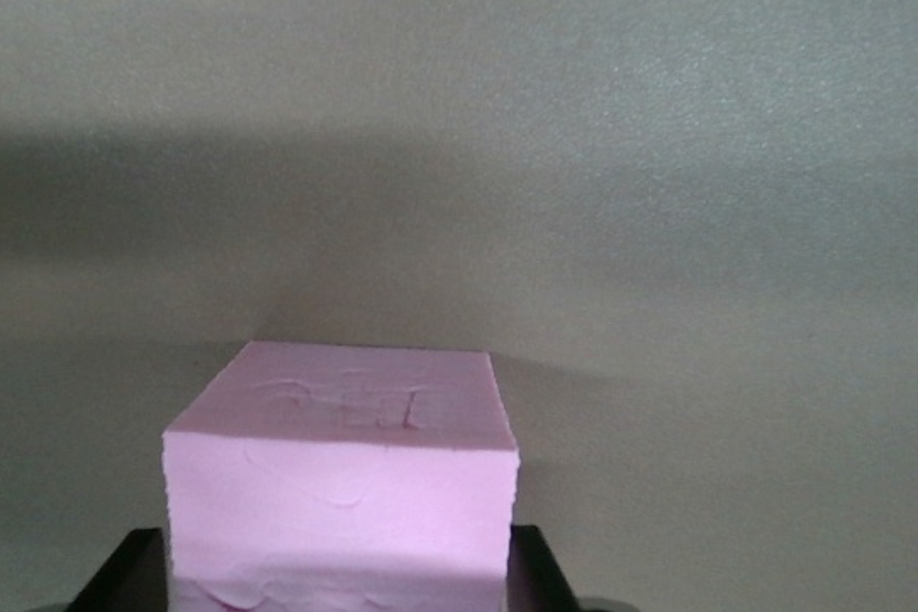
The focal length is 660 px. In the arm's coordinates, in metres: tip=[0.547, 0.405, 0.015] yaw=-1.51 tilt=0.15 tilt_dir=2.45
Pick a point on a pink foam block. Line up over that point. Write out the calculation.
Pink foam block: at (343, 477)
Going straight down, the gripper lands at: (336, 544)
Offset right in the picture: about 0.008 m
Offset up in the picture: about 0.039 m
Picture right, in the arm's axes = (cos(yaw), sin(yaw)) = (cos(-1.51), sin(-1.51)) = (0.061, -0.998)
Picture up, in the arm's axes = (-sin(yaw), cos(yaw)) = (0.998, 0.061)
Move = offset right * picture right + offset up * picture up = 0.008 * (0.061, -0.998) + 0.039 * (0.998, 0.061) = (0.039, -0.006) m
Goal = tip + move = (0.547, 0.405) + (0.039, -0.006) = (0.586, 0.399) m
Distance to move = sqrt(0.039^2 + (-0.006)^2) = 0.039 m
Lined up before the move (within 0.02 m)? 0.039 >= 0.02, so no
